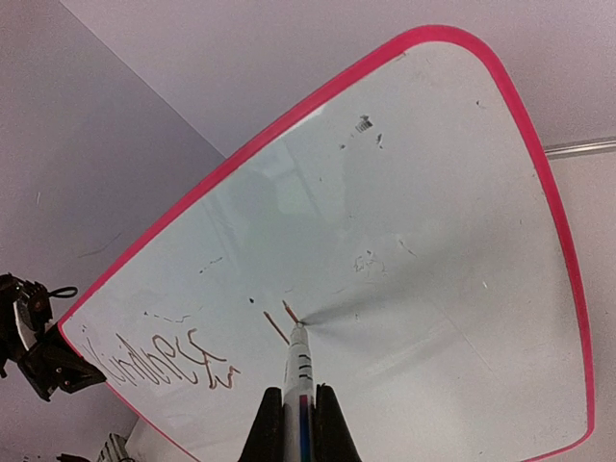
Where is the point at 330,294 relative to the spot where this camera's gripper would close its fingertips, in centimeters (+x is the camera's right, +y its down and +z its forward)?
(1.2, -2.3, 5.8)

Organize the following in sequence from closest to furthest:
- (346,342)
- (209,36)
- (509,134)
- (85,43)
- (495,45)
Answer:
(509,134)
(346,342)
(495,45)
(209,36)
(85,43)

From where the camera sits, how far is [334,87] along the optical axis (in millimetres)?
110

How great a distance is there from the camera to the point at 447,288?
133 millimetres

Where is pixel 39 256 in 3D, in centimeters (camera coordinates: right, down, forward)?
(-55.4, 5.1, 55.4)

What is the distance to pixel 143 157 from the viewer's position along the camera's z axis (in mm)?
718

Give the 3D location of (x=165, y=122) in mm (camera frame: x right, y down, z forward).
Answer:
(-340, -275, 754)

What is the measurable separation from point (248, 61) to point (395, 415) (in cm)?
57.5

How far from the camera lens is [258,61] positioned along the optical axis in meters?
0.533

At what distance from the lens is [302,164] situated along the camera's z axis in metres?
0.127

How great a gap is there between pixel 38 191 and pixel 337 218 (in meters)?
0.719

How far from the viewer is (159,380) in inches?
9.71

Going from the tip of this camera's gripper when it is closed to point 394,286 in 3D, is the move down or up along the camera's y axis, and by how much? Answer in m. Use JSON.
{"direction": "up", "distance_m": 0.028}

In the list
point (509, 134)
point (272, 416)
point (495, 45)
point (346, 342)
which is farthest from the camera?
point (495, 45)

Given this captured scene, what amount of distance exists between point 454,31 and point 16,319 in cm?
44.8

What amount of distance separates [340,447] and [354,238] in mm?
87

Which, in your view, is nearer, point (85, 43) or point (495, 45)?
point (495, 45)

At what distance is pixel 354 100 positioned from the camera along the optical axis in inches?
4.33

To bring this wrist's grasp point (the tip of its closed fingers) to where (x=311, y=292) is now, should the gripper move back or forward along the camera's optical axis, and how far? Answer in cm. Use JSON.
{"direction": "forward", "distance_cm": 6.1}

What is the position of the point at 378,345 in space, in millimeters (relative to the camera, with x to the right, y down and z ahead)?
(39, 57, 158)

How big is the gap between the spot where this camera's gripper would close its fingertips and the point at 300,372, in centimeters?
1.8

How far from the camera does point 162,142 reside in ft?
2.459

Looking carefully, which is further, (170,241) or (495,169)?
(170,241)

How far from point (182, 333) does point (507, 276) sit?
0.622ft

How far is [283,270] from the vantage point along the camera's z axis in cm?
15.4

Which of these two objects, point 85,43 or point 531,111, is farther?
point 85,43

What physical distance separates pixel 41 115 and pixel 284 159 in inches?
29.38
